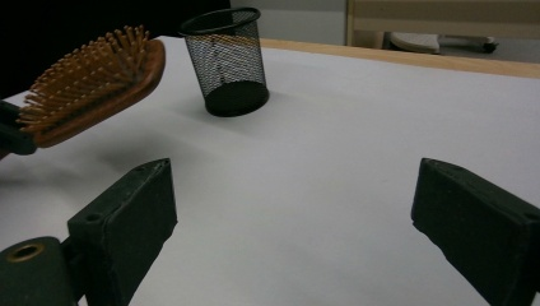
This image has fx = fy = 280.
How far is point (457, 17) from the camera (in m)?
1.14
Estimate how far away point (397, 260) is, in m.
0.17
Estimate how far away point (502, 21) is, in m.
1.06
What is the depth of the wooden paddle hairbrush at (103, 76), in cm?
23.5
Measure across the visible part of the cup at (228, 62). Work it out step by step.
True size ~ 7.4 cm
Endpoints: (194, 67), (261, 58)
Size in the image = sqrt((261 - 194)**2 + (67 - 58)**2) = 68 px
